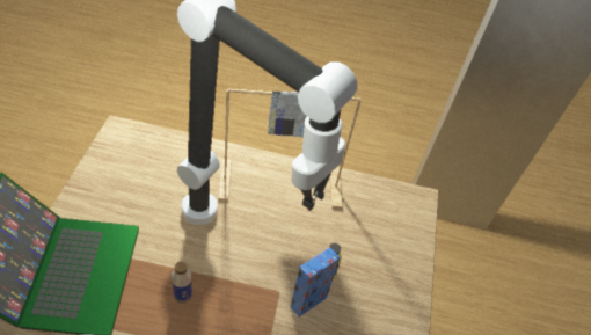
> Let me know whether the laptop at 43,264 is farther from the camera than 0.8 metres. (yes/no)
Yes
> Is the bottle at 182,283 less than 3 metres away from where the picture was taken? (yes/no)
Yes
> How far away does pixel 179,146 sit from the point where this was shot, in meters?
1.72
> What's the range from the camera to pixel 42,322, in meters?
1.25
> Find the distance between the laptop at 43,264 and pixel 66,153. I need it in meters.
1.45
> Not the pixel distance, the real one: how far is the bottle at 182,283 from pixel 179,146, in meters?
0.57
> Tell me how far into the scene pixel 211,103 sits, measured from the camera. I need it in meters.
1.23
